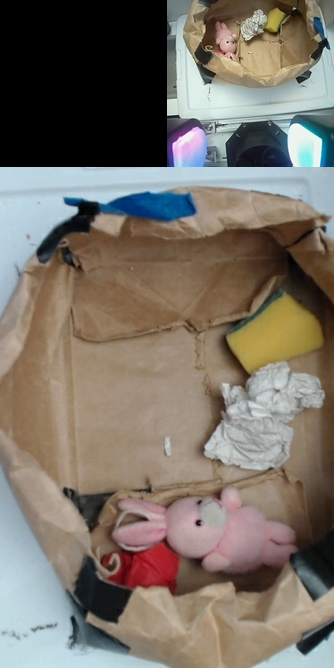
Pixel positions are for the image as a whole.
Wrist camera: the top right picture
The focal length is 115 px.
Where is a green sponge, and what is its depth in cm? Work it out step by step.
Location: (275, 19)
Edge pixels: (268, 30), (280, 10)
Apparent size = sqrt((280 - 268)**2 + (30 - 10)**2) = 23 px
Real size ~ 5.4 cm
Depth = focal length * real size / apparent size = 115 * 5.4 / 23 = 27.0 cm
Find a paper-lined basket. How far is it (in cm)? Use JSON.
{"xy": [241, 74], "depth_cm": 16.8}
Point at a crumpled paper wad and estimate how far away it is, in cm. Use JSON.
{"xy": [252, 25], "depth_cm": 25.3}
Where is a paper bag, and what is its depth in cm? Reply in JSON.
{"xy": [224, 66], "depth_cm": 17.3}
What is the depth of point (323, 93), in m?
0.278
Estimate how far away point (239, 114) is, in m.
0.282
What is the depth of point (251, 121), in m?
0.279
